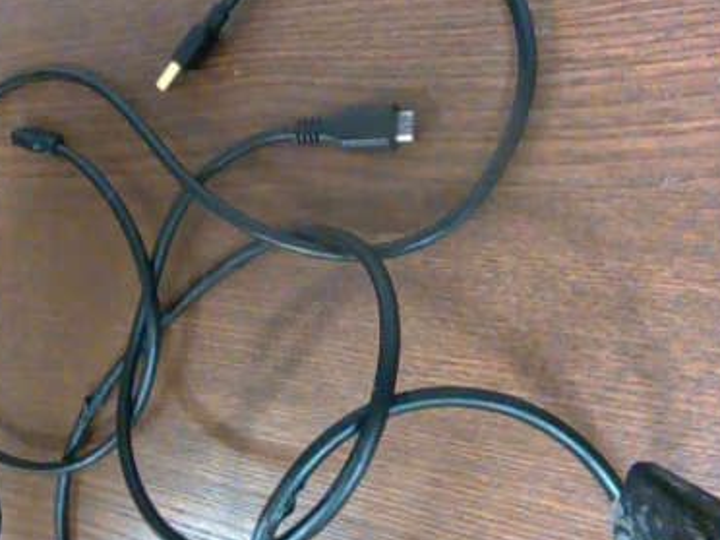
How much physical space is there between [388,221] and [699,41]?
105 millimetres

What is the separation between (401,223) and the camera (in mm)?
219

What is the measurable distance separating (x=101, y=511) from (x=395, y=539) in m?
0.138

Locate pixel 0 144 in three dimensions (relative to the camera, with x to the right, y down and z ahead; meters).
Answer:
(-0.184, -0.065, 0.306)

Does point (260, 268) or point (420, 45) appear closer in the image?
point (420, 45)

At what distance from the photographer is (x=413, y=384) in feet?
0.704

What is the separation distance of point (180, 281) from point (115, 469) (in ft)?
0.293

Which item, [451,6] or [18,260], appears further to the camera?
[18,260]

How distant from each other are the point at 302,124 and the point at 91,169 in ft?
0.345

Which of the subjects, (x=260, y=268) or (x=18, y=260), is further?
(x=18, y=260)

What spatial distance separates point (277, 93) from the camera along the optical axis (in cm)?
24.1

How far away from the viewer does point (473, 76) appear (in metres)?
0.212

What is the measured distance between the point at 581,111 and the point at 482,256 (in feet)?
0.174

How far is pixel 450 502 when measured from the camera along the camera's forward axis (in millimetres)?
207

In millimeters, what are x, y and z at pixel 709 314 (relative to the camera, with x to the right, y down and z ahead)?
(96, 12, 182)

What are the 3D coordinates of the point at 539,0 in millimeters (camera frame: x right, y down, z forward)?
(56, -85, 205)

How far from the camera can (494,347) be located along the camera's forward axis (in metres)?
0.205

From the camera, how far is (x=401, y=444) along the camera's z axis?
0.215m

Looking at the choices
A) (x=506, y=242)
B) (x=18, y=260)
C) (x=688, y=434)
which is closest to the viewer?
(x=688, y=434)

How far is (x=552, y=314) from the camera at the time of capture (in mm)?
198

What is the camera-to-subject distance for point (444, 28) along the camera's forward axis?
0.217 metres

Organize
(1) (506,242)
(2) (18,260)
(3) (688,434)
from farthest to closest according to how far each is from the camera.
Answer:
(2) (18,260)
(1) (506,242)
(3) (688,434)

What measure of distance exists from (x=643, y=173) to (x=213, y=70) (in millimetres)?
165
